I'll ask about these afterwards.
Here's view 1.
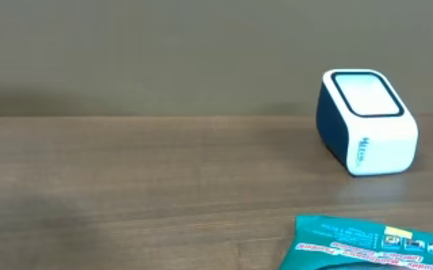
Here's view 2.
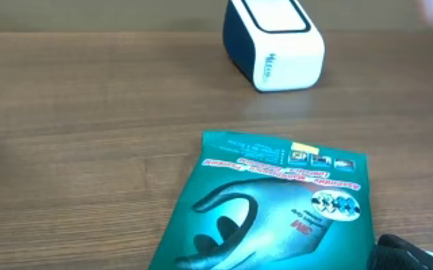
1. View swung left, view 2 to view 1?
Yes.
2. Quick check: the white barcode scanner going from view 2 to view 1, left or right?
Right.
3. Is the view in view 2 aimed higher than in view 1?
No.
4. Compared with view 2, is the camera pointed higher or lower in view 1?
Higher.
